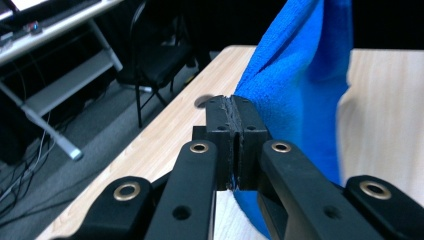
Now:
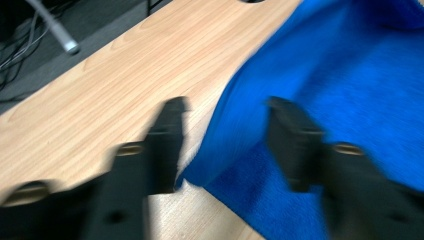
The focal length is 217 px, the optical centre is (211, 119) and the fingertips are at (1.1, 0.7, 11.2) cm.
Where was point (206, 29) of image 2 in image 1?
[180, 130]
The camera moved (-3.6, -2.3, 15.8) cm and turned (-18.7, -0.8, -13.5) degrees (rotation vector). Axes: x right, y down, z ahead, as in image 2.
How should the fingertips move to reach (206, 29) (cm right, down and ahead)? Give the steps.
Same point in image 1: (180, 130)
Lens distortion: small
Corrected for the turn = (180, 130) rotated by (18.7, 0.8, 13.5) degrees = (189, 51)
Parallax in y = 51 - 29 = 22 px
Pixels from centre = 51 - 119 = -68 px
Depth = (focal length · move down - pixels from centre · move ahead) / parallax = (217 · (-2.3) - (-68) · 15.8) / 22 = (-499.1 - (-1074.4)) / 22 = 575.3 / 22 = 26.1 cm
Right of the camera = (x - centre x) · depth / focal length = (206 - 211) · 26.1 / 217 = -0.6 cm
Down from the camera = (y - centre y) · depth / focal length = (29 - 119) · 26.1 / 217 = -10.8 cm
From the fingertips = (right, down, depth) - fingertips = (-0.6, -10.8, 26.1) - (1.1, 0.7, 11.2) = (-1.7, -11.5, 14.9) cm
Between the fingers? no
